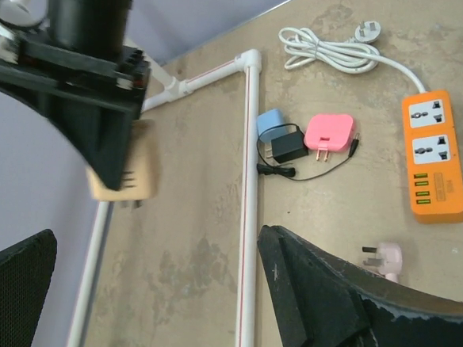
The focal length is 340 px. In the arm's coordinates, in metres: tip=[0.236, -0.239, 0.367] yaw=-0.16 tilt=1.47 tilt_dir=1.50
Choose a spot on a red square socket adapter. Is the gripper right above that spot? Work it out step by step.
Red square socket adapter: pixel (329, 130)
Where the gripper would land: (380, 333)
Offset right in the image ≈ 0.018 m (measured in the arm's xy plane; from this camera angle, the point appears left of the landing spot)
Offset up in the image ≈ 0.270 m
Image right, in the arm's axes = (cos(yaw), sin(yaw)) = (cos(-0.16), sin(-0.16)) = (0.987, -0.159)
Image up, in the arm's axes = (-sin(yaw), cos(yaw)) = (0.159, 0.987)
Move = offset right × image right + offset up × image up = 0.018 × (0.987, -0.159) + 0.270 × (0.159, 0.987) = (0.061, 0.264) m
New position = tip + move = (0.236, -0.239) + (0.061, 0.264) = (0.297, 0.025) m
Distance to move = √(0.061² + 0.264²) = 0.271 m
Lined up (within 0.02 m)? 0.271 ≥ 0.02, so no
